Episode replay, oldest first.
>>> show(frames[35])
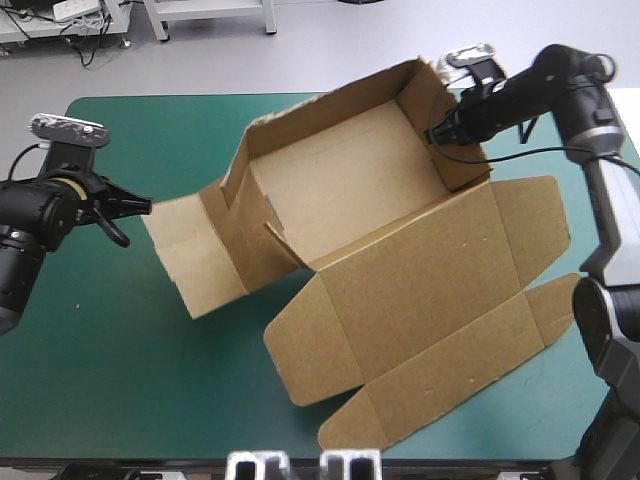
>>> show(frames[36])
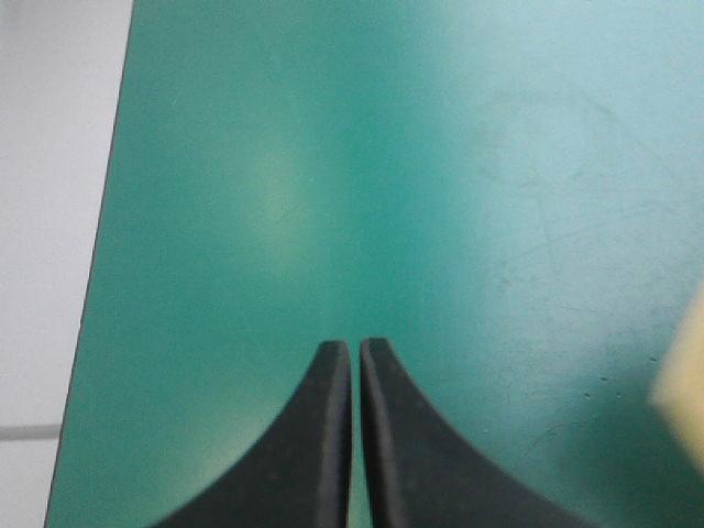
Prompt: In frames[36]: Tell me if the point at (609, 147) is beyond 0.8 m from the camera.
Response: No

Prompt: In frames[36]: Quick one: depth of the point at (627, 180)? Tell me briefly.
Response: That's 0.351 m.

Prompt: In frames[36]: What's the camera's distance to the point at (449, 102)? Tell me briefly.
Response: 0.404 m from the camera.

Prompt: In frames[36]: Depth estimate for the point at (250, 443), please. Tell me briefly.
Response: Close to 0.354 m.

